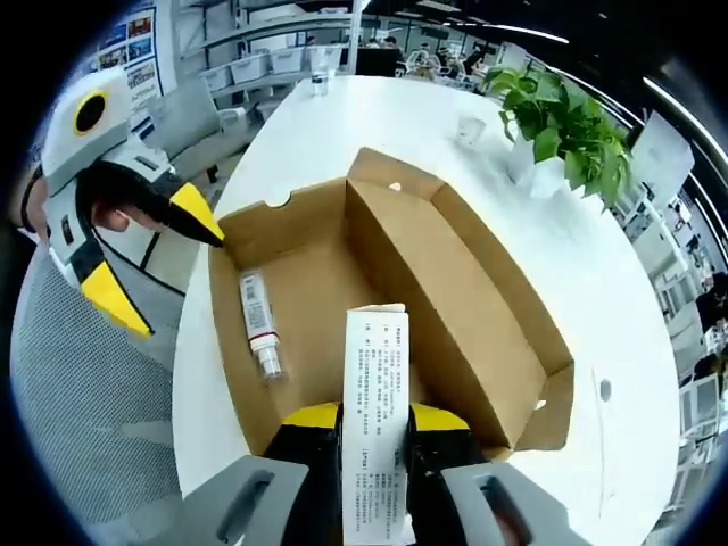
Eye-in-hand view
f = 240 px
nearer item, the white packet seen at (374, 398) vs the tube seen at (261, 328): white packet
nearer item, pixel (418, 240) vs the shoe box seen at (478, 330): shoe box seen at (478, 330)
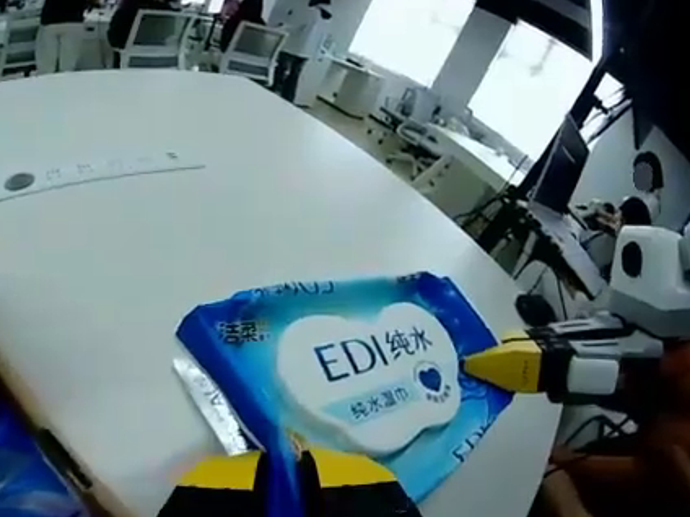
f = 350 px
nearer item, pixel (109, 112) vs pixel (314, 21): pixel (109, 112)
nearer item, pixel (21, 425) vs pixel (511, 516): pixel (21, 425)
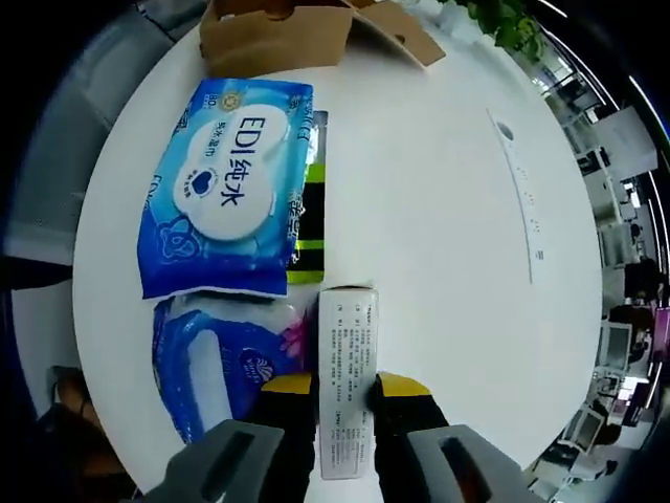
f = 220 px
nearer item, pixel (455, 108) vs pixel (180, 147): pixel (180, 147)
nearer item, pixel (416, 399) vs pixel (213, 252): pixel (416, 399)
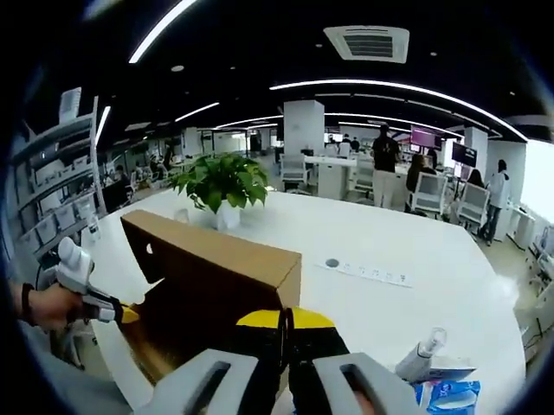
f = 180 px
nearer item, pixel (213, 363) vs the socket strip seen at (363, 272): pixel (213, 363)
nearer item, pixel (265, 233) vs pixel (362, 176): pixel (265, 233)
